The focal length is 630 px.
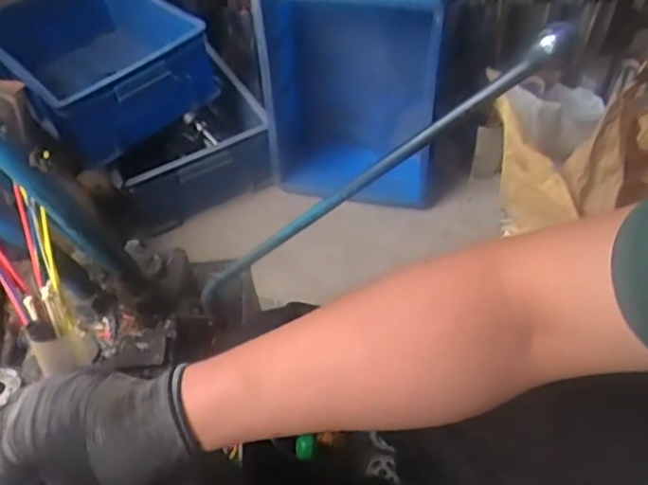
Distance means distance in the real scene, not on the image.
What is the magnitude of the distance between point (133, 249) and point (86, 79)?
0.608 metres

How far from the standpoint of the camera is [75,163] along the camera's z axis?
3.479ft

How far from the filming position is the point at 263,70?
108.9cm

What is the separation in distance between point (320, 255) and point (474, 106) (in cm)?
69.1

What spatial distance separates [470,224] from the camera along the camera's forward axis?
3.912 feet

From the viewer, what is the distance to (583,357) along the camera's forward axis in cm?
38.1

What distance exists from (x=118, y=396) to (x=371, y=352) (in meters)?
0.170

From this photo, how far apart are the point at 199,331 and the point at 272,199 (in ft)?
1.875

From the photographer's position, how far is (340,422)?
0.412 metres

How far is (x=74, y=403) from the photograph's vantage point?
1.340ft

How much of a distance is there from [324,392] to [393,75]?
3.041ft

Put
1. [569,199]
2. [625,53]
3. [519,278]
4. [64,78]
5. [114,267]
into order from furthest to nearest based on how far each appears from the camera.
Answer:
[625,53]
[64,78]
[569,199]
[114,267]
[519,278]

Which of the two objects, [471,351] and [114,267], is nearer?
[471,351]

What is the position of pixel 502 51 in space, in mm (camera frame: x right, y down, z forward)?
(361, -386, 1275)

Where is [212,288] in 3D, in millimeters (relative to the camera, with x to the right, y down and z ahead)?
(-112, 46, 636)

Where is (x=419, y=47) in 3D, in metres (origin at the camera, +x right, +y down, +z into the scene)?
(0.173, -0.354, 1.147)

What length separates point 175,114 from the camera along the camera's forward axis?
3.652 feet

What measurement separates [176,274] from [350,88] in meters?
0.666

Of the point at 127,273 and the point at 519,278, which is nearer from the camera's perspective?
the point at 519,278

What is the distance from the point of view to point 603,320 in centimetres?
36.8

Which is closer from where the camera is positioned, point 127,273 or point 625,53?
point 127,273

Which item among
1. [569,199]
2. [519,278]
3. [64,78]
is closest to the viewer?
[519,278]

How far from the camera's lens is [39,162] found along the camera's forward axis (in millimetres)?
479
